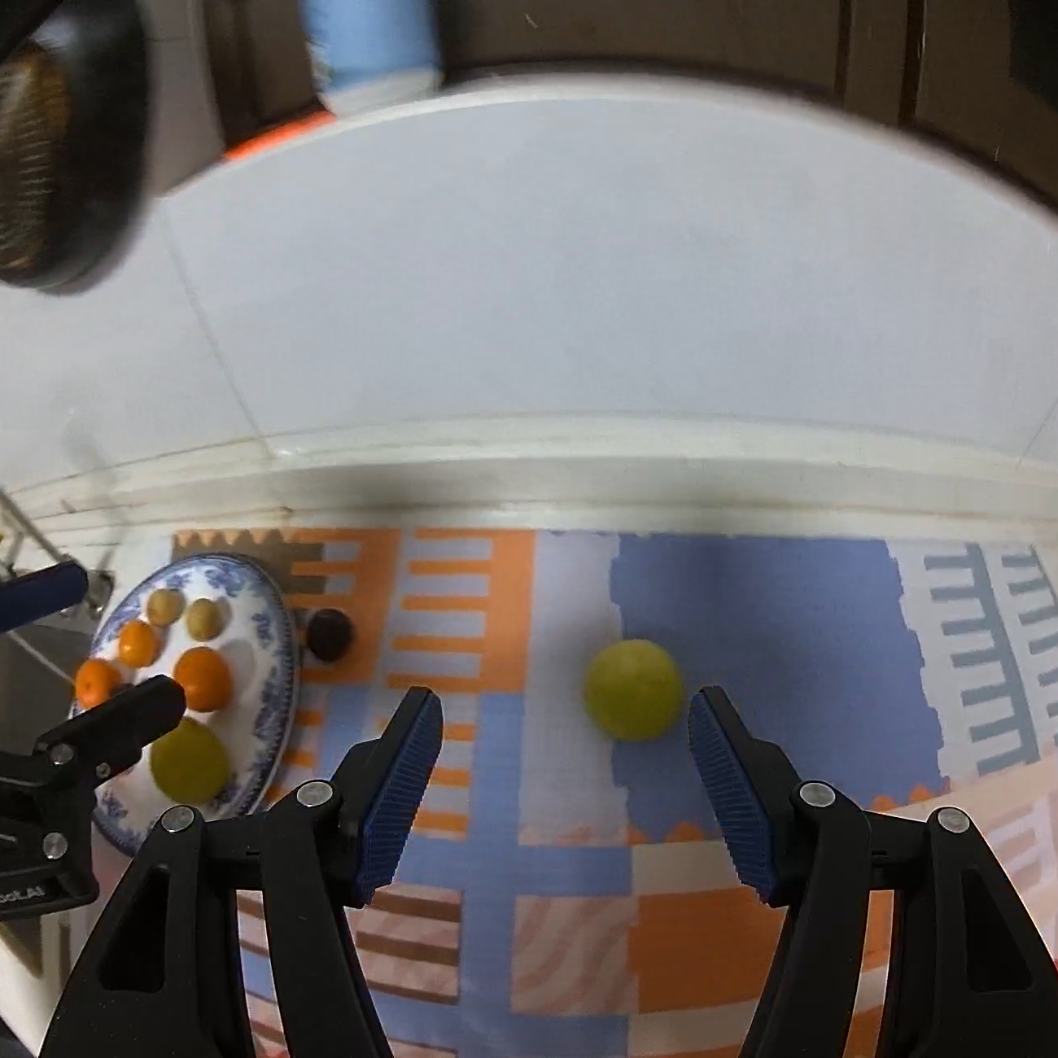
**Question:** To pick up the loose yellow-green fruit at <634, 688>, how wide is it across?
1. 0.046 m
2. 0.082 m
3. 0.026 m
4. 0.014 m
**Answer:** 1

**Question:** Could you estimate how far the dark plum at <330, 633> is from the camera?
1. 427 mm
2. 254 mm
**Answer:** 2

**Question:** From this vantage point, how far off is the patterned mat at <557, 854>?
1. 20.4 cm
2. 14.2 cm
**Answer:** 1

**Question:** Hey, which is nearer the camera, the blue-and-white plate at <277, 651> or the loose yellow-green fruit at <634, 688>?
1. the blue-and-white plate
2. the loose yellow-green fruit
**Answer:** 2

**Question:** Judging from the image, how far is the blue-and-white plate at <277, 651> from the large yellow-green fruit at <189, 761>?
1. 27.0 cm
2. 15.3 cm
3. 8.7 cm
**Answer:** 3

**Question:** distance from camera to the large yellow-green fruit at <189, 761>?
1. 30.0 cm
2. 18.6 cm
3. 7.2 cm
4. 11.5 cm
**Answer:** 2

